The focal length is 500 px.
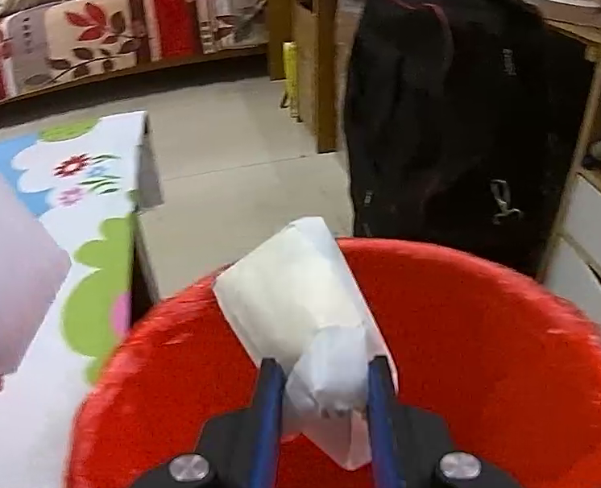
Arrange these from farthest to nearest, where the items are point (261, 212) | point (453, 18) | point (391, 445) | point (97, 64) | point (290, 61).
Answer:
point (97, 64)
point (290, 61)
point (261, 212)
point (453, 18)
point (391, 445)

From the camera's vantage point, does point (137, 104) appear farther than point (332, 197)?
Yes

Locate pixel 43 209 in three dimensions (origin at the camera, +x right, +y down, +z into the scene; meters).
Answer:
(-0.232, -0.031, 0.406)

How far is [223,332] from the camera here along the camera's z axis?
0.896 feet

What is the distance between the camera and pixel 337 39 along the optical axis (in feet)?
4.60

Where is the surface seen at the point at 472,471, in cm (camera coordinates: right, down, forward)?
(2.9, 3.8, 7.4)

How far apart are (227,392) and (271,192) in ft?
4.18

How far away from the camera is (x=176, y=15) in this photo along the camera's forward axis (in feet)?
6.66

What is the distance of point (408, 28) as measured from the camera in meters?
0.68

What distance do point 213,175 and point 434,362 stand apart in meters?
1.43

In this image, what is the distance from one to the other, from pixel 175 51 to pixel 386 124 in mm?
1647

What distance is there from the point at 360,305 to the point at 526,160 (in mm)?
645

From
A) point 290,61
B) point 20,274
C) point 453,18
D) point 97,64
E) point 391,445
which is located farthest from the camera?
point 97,64

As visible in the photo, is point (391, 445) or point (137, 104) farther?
point (137, 104)

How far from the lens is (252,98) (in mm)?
2127

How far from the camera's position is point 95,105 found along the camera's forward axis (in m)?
2.19

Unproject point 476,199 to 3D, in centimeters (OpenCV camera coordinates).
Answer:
(26.5, -6.8, 71.5)

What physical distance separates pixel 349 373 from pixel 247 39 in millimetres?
2287

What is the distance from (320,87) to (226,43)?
2.762 feet

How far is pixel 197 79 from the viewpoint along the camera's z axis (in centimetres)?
235.9

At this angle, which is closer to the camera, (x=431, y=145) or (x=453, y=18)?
(x=453, y=18)

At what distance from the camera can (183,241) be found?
136.7 cm

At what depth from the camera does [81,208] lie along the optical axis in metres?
0.40
